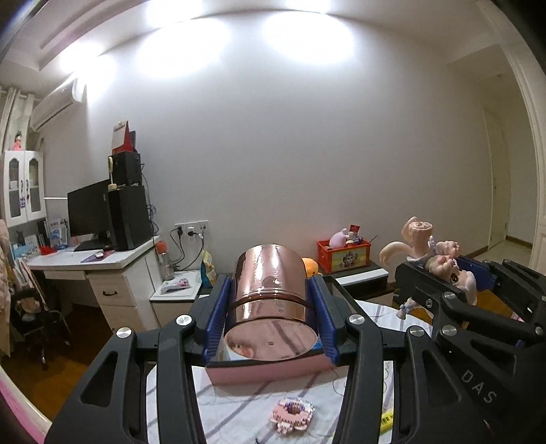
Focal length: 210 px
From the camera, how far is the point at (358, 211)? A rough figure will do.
5 ft
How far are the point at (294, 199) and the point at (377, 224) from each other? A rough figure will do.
2 ft
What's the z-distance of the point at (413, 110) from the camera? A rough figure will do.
4 ft
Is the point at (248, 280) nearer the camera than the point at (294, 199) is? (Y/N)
Y
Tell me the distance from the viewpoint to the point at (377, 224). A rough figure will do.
5 ft
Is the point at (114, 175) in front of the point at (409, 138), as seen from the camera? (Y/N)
Y
